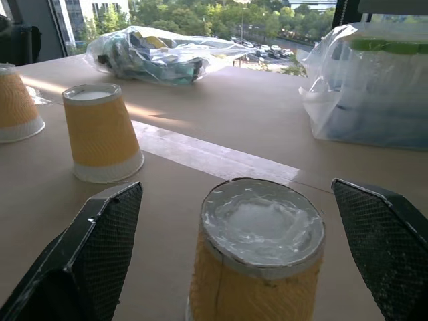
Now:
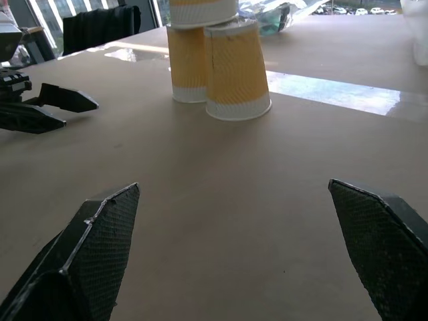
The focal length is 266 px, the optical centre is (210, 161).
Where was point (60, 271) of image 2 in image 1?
on the gripper
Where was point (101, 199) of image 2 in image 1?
on the gripper
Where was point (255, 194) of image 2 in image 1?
out of view
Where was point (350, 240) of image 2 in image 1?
on the gripper
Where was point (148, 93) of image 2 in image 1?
[36, 158]
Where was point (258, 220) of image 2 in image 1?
out of view
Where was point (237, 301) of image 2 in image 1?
out of view
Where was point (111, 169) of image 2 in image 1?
out of view
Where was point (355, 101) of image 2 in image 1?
hidden
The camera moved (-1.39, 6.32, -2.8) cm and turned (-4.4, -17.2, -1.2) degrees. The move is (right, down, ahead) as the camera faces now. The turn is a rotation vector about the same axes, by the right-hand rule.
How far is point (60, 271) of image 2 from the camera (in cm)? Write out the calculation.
Same point in image 1: it moves with the camera, so can't triangulate
Depth by eye ≈ 5.7 cm
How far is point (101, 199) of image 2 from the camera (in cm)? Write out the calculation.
Same point in image 1: it moves with the camera, so can't triangulate
Depth by eye ≈ 7.7 cm
